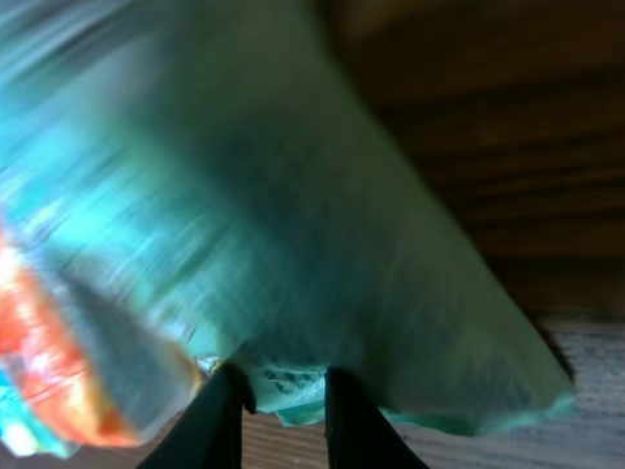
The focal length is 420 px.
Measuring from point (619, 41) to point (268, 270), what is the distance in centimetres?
6.8

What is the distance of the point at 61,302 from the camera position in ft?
0.325

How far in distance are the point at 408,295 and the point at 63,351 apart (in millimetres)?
82

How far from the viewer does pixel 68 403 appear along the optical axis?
0.102 metres

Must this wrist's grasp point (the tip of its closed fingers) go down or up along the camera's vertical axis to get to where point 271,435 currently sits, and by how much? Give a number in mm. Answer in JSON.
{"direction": "down", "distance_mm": 29}

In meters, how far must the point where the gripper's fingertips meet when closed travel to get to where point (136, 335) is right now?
0.043

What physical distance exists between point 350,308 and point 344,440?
0.082 ft

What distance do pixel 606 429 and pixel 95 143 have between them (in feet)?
0.398

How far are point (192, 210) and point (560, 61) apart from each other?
0.070 meters

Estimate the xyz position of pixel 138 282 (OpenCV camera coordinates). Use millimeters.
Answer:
(-39, 11, 93)

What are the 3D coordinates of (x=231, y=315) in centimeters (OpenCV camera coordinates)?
(-1.7, 1.7, 8.9)

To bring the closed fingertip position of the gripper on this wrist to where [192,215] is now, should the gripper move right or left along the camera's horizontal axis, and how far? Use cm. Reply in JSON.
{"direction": "left", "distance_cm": 2.1}

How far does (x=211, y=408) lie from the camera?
0.071m

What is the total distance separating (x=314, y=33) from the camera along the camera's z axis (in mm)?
76

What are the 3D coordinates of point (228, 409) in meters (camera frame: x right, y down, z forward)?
(-0.015, 0.030, 0.073)

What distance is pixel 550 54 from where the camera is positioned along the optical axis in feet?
0.219

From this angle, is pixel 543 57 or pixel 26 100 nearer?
pixel 543 57

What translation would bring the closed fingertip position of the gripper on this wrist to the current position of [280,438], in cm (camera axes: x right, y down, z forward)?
(-0.6, 2.9, 3.6)

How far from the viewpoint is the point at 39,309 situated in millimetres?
100

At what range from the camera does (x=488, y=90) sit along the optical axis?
7.2 centimetres

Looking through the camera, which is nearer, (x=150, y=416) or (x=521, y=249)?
(x=521, y=249)

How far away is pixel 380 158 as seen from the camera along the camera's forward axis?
7.8 cm

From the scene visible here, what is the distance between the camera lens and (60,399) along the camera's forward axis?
0.337ft

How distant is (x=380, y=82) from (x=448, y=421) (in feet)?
0.226
